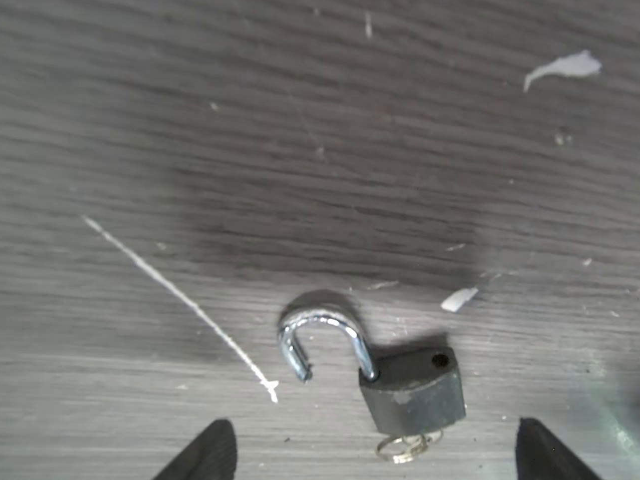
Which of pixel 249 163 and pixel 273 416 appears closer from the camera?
pixel 249 163

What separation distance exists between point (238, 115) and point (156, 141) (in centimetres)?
1.8

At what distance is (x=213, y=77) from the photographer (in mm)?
69

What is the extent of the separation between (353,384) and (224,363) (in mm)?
44

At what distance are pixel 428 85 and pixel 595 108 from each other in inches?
1.52

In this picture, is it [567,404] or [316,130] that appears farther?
[567,404]

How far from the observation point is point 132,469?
14.7 cm

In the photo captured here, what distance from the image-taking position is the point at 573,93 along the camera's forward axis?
66 millimetres

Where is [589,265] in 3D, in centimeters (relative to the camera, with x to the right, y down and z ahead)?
(8.0, 0.7, 8.9)

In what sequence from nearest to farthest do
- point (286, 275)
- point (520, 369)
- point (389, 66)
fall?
point (389, 66) → point (286, 275) → point (520, 369)

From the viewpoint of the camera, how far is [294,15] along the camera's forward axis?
0.062 metres

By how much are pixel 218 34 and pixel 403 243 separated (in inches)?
2.27

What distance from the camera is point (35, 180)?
8.2 cm

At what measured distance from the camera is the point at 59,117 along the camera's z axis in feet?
0.244

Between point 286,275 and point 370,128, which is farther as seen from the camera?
point 286,275

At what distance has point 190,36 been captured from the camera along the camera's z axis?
0.066m

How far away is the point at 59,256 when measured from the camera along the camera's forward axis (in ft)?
0.302

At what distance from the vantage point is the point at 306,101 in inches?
2.75

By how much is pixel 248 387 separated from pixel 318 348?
0.030 metres

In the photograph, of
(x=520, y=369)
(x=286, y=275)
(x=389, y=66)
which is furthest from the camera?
(x=520, y=369)

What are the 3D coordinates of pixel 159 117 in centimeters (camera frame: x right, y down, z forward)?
(-3.1, -2.3, 7.3)

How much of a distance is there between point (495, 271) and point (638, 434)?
13.9 cm

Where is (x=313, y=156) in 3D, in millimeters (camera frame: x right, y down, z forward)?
(-1, -17, 76)
